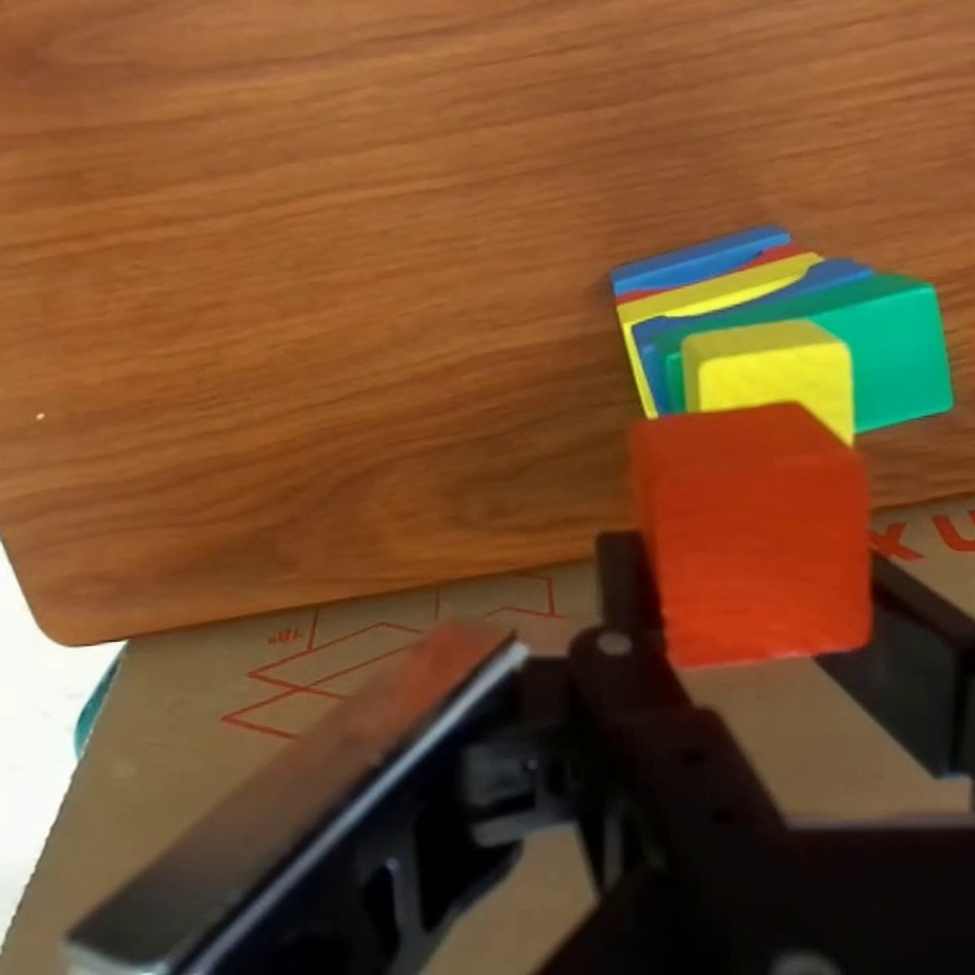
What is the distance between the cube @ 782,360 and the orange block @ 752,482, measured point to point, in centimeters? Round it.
~7cm.

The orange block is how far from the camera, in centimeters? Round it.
~14cm.

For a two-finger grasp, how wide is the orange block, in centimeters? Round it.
~3cm.

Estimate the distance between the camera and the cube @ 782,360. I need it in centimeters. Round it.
~20cm.

